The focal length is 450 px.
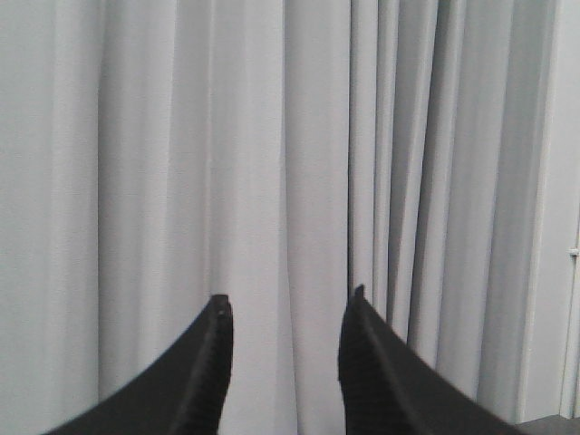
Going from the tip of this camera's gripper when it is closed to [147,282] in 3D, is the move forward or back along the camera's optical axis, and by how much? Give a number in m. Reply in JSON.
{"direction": "forward", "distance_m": 0.454}

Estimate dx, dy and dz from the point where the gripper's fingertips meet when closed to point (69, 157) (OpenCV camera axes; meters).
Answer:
(-0.252, -0.081, 0.398)

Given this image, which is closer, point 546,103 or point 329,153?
point 329,153

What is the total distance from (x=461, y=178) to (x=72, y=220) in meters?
0.640

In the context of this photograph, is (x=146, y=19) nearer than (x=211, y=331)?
No

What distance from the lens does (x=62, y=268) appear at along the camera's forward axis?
0.517 metres

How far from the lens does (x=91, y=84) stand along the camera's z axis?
0.532 m

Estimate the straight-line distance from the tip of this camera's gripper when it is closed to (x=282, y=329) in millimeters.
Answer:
546

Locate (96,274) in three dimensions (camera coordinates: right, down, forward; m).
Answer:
(-0.236, 0.091, 0.548)

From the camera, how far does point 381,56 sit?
72.0 centimetres

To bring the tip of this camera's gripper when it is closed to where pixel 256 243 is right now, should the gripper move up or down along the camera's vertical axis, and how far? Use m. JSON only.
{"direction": "down", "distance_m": 0.029}

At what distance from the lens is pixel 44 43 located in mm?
522

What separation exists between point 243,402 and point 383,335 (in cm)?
61.4

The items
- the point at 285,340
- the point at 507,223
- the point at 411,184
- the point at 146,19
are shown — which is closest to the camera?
the point at 146,19

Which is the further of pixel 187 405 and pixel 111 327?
pixel 111 327

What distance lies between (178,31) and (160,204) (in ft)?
0.724

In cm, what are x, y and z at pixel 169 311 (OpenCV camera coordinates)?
(-15.6, 14.5, 58.0)

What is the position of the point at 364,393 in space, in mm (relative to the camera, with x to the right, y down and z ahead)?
(15, 41, 94)

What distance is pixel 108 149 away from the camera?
0.574 metres

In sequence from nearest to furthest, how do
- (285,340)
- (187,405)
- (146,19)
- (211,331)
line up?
(187,405), (211,331), (146,19), (285,340)

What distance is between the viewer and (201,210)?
627 millimetres

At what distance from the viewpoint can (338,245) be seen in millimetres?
714

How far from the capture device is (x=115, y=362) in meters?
0.588

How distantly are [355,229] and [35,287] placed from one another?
44.6 cm

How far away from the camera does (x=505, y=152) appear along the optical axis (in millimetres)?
856

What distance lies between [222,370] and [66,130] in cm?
49.1

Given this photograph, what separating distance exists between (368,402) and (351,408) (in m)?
0.016
